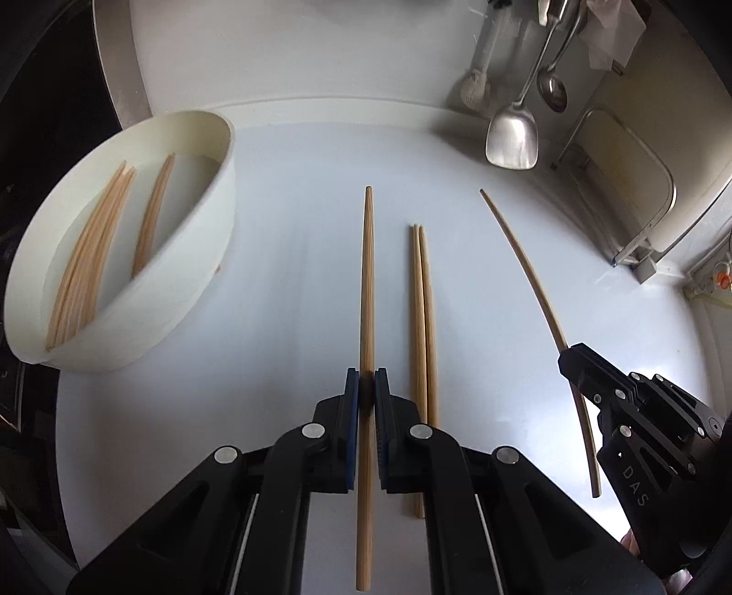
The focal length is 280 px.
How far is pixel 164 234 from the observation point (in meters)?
0.192

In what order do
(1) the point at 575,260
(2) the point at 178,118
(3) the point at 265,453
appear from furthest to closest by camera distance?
(1) the point at 575,260, (2) the point at 178,118, (3) the point at 265,453

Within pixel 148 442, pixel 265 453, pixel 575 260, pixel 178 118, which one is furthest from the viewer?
pixel 575 260

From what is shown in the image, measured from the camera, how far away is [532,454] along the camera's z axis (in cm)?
16.8

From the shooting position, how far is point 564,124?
1.042 ft

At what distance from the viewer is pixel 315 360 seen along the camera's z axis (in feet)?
0.614

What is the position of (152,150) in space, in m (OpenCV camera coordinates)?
(-0.260, -0.189, 0.228)

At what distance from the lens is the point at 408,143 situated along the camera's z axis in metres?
0.327

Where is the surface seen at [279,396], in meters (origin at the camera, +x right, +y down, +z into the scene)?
(-0.057, 0.060, 0.173)

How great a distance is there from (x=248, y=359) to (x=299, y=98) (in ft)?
1.117

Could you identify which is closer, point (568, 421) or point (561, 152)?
point (568, 421)

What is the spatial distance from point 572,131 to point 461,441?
51.6cm

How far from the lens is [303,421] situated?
0.167 m

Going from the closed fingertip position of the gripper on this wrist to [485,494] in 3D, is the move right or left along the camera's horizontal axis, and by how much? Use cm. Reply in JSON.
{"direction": "right", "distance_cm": 3.3}

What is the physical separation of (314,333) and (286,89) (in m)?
0.336

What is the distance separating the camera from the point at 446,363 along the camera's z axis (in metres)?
0.196

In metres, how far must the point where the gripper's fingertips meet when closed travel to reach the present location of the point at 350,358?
0.061

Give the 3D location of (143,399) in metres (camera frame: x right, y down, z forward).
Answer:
(-0.167, 0.070, 0.153)

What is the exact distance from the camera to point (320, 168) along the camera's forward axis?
28.1 centimetres

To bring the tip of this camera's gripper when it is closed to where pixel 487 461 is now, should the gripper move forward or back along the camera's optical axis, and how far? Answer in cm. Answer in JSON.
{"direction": "back", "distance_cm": 6.5}

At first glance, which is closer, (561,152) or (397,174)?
(397,174)

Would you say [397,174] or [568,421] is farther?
[397,174]

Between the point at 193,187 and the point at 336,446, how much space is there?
0.267 metres

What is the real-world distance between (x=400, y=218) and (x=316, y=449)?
0.229 meters

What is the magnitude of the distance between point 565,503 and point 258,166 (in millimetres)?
354

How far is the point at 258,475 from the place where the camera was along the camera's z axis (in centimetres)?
6.2

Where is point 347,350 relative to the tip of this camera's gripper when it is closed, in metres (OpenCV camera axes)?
(-0.012, -0.004, 0.063)
